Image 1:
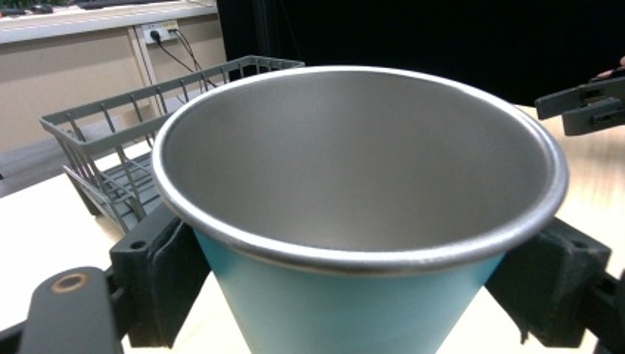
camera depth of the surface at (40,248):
10.7 inches
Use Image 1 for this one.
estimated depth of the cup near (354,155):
4.8 inches
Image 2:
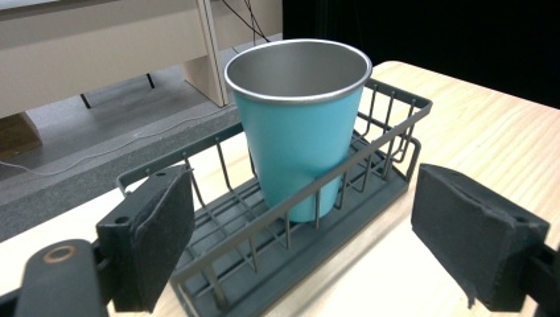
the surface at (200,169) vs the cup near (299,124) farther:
the surface at (200,169)
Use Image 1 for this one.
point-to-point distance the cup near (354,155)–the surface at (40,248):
11.8 inches
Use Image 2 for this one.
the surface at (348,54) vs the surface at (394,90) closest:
the surface at (348,54)
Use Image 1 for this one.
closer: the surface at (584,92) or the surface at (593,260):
the surface at (593,260)
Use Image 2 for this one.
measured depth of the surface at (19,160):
56.1 inches
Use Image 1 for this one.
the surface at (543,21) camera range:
31.9 inches
